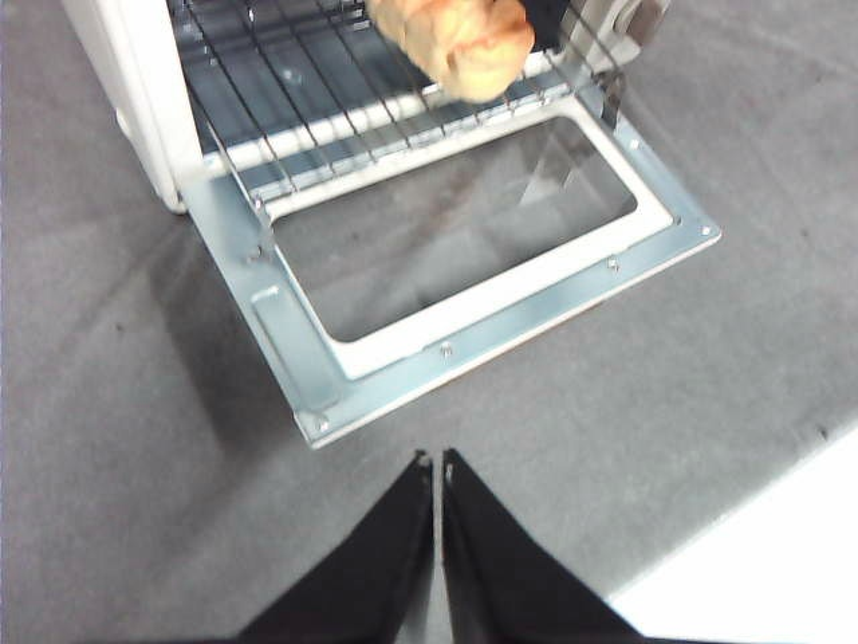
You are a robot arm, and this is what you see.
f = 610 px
If the rack at (278, 97) swapped spots with whatever lies at the centre of the frame, would the centre item head left or right?
[A] right [B] left
[B]
Scanning the photo from its left edge to its right, does the centre come after or before the rack at (278, 97)?
[A] after [B] before
[A]
